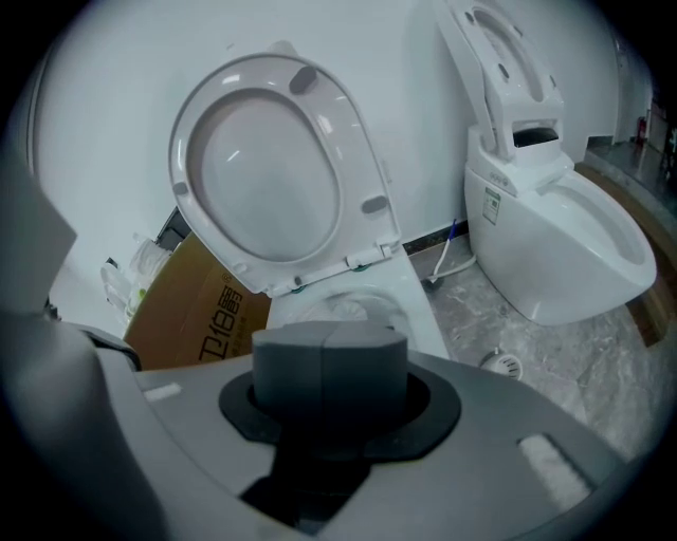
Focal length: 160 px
Query: Identify the one closer to the camera: pixel (304, 215) or pixel (462, 159). Answer in a sentence.
Result: Of pixel (304, 215) and pixel (462, 159), the lower depth value goes to pixel (304, 215).
Query: Tell me which of pixel (325, 210) and pixel (209, 330) is more distant from the lens. Answer in a sentence.
Result: From the camera's viewpoint, the farther of pixel (325, 210) and pixel (209, 330) is pixel (209, 330).
Query: camera to pixel (414, 317) longer than camera to pixel (304, 122)? Return a boolean.
Result: True
Query: what depth is pixel (222, 180) at
I need it in millimetres. Answer in a sentence.
Result: In this image, the depth of pixel (222, 180) is roughly 208 mm.
